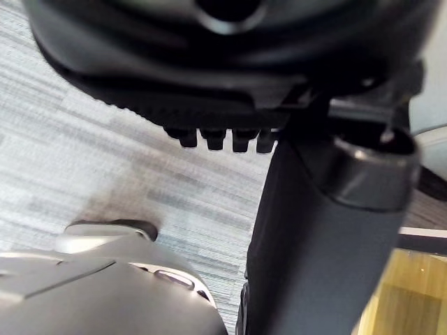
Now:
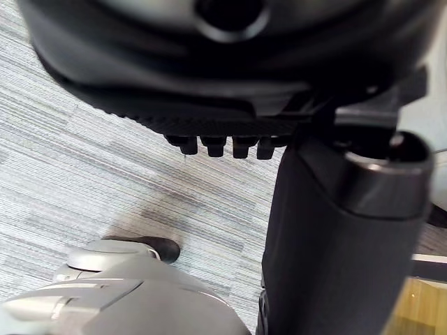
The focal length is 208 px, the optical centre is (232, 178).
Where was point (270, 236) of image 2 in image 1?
on the gripper
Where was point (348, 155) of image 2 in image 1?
on the gripper
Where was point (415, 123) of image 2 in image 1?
out of view
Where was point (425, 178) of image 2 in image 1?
on the gripper
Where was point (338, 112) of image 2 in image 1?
moved
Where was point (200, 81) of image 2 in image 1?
on the gripper
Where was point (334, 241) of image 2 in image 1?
on the gripper
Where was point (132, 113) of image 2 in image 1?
on the gripper
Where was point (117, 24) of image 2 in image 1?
on the gripper
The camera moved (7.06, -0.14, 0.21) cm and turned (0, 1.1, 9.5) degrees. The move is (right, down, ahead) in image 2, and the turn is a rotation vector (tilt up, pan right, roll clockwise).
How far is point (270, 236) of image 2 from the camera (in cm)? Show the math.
In image 1: it moves with the camera, so can't triangulate
Estimated depth ≈ 6.3 cm
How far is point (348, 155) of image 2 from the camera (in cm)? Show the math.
In image 1: it moves with the camera, so can't triangulate
Estimated depth ≈ 4.2 cm
